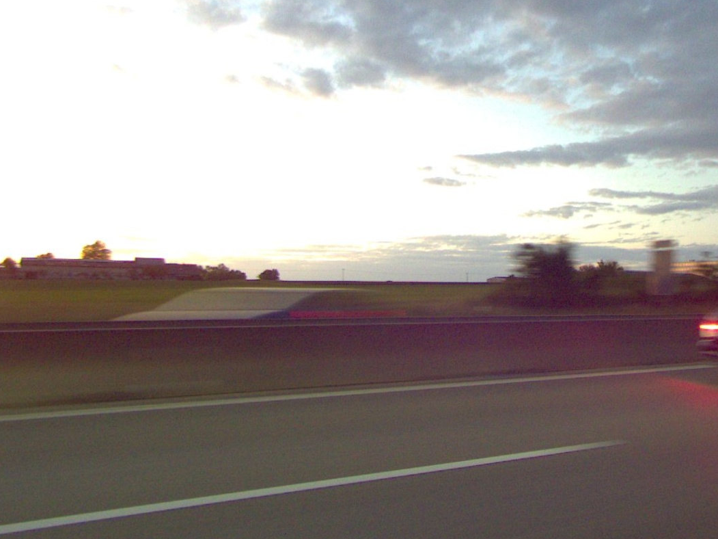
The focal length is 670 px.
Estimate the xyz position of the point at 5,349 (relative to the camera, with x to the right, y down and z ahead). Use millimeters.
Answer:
(-3862, 867, 8166)

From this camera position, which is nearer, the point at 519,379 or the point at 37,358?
the point at 37,358

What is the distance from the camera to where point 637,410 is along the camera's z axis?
24.5 ft

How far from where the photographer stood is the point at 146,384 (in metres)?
8.52

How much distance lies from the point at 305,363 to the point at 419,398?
180cm

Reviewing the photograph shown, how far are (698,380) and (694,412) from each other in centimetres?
70

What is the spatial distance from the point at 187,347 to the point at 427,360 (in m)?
3.40

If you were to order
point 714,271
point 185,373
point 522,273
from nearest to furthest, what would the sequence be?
point 185,373
point 522,273
point 714,271

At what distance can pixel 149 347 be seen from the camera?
867 centimetres

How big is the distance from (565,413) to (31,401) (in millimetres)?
5906

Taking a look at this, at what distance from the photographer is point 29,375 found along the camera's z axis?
8177 millimetres

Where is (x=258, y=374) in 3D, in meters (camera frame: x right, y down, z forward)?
(-1.27, 1.31, 9.02)

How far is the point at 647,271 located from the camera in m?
43.9

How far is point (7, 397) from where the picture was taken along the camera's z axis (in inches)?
313

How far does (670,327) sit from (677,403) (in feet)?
3.10

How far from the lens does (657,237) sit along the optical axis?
4098cm

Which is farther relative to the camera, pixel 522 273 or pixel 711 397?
pixel 522 273

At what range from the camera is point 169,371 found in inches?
343

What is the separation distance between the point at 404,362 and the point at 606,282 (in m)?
35.8

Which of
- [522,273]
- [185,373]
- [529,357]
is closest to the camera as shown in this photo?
[185,373]

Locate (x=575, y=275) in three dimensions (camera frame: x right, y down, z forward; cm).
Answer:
(1354, 32, 4065)

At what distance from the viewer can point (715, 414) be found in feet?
23.2
